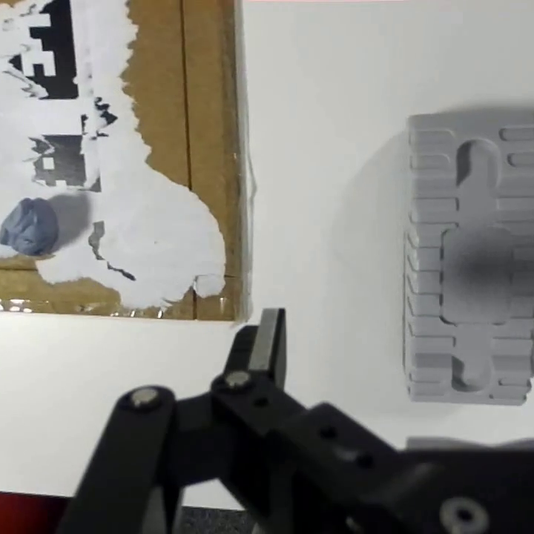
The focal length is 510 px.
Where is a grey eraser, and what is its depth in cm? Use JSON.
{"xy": [30, 223], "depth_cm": 26.1}
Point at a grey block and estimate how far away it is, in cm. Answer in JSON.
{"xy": [475, 167], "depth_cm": 20.9}
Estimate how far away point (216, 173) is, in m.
0.269
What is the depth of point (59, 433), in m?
0.314
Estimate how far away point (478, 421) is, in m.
0.283
